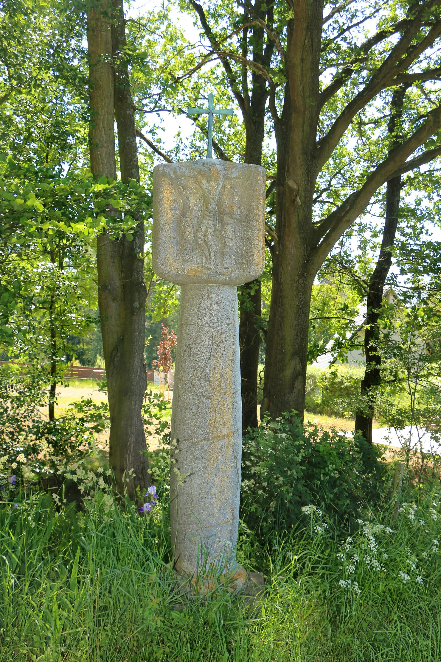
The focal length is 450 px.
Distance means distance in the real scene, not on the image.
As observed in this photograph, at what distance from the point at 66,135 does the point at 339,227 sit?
3.54m

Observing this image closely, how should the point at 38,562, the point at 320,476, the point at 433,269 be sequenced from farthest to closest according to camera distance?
the point at 433,269, the point at 320,476, the point at 38,562

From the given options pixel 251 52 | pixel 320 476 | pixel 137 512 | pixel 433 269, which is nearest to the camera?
pixel 137 512

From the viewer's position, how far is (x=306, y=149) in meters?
5.26

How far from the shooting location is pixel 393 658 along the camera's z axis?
7.77ft

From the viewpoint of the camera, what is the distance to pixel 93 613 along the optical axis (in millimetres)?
2137

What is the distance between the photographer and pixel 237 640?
215cm

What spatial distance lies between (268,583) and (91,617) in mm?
1141

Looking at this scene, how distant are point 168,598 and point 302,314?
3.74 metres

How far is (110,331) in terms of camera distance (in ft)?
17.8

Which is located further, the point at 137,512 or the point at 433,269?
the point at 433,269

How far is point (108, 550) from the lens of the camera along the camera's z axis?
2436 millimetres

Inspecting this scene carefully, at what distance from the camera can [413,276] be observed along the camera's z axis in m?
6.48

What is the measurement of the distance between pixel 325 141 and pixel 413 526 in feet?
13.9

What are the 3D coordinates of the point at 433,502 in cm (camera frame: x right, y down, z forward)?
(175, 141, 370)

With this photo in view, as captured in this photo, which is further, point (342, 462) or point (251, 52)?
point (251, 52)

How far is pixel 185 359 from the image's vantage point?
8.65 ft

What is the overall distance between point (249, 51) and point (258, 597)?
26.6 ft

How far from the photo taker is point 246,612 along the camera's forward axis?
2395mm

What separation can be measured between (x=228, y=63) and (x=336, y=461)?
21.5 ft

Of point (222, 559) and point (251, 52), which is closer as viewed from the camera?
point (222, 559)

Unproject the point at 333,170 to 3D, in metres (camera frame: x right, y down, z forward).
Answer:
(2.39, -3.38, 9.47)

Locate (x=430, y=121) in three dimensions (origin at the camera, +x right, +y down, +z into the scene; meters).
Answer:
(2.37, -2.35, 5.05)
